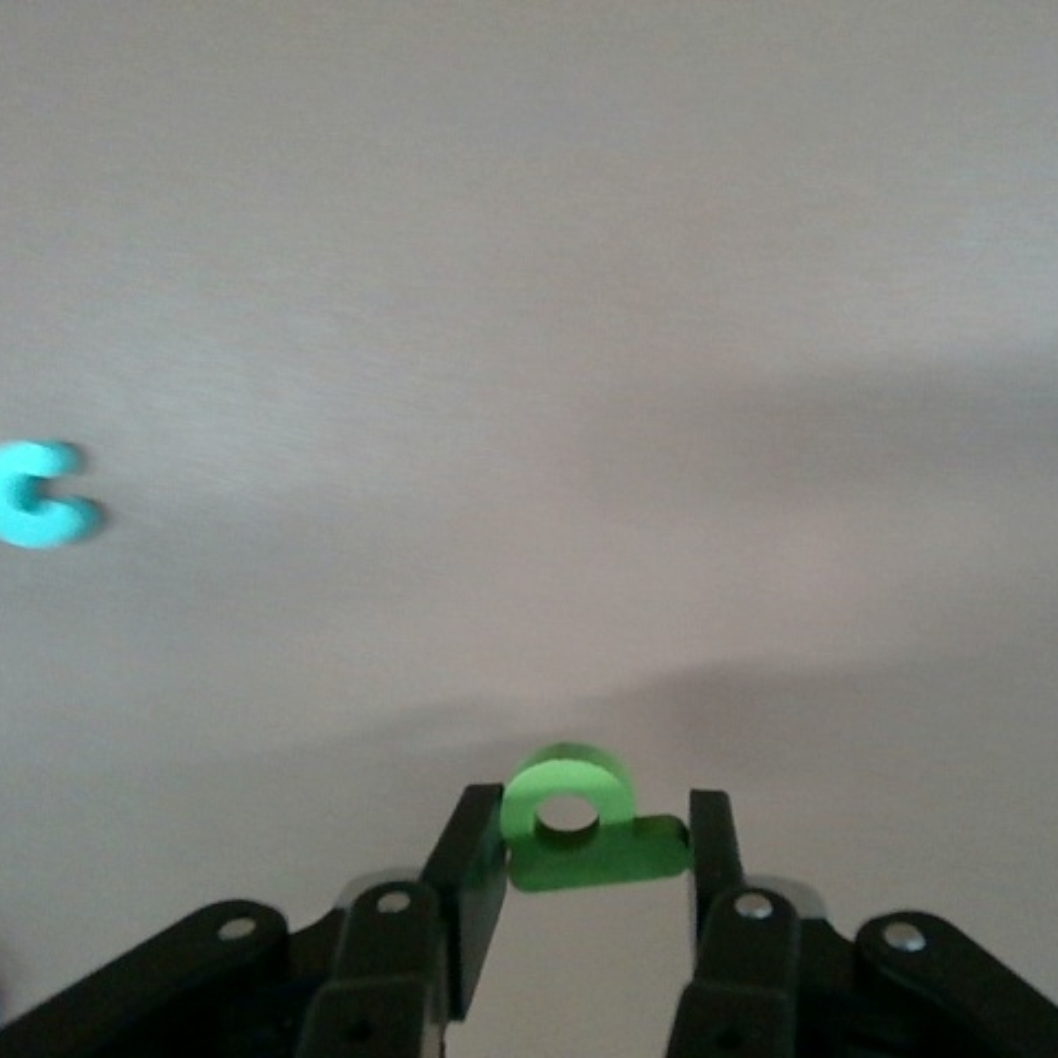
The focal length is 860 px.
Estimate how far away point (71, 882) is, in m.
0.22
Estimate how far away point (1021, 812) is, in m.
0.22
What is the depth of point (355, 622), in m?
0.21
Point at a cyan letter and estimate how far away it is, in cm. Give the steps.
Pixel: (27, 492)
Edges: (21, 441), (48, 548)
Span in pixels = √((48 − 21)² + (548 − 441)²) = 110 px
Real span ≈ 2.6 cm
Depth = focal length × real span / span in pixels = 860 × 2.6 / 110 = 20.3 cm
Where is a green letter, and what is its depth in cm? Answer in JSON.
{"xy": [598, 854], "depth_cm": 14.9}
